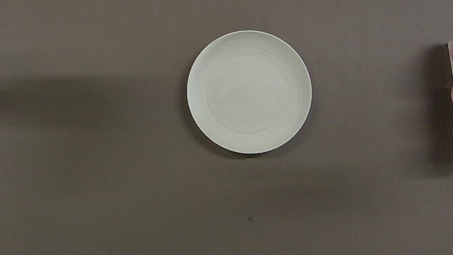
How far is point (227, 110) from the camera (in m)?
0.85
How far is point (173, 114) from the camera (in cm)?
85.2
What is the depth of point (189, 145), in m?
0.85
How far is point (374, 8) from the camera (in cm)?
88.0
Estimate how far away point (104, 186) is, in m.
0.84
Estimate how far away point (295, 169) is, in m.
0.85
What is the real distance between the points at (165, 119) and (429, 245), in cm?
52.8
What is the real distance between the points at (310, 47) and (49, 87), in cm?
50.0
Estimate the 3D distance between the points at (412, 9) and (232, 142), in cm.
43.3
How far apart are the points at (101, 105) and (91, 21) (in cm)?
16.4
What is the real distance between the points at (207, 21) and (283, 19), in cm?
14.7
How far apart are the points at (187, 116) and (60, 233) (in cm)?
31.2
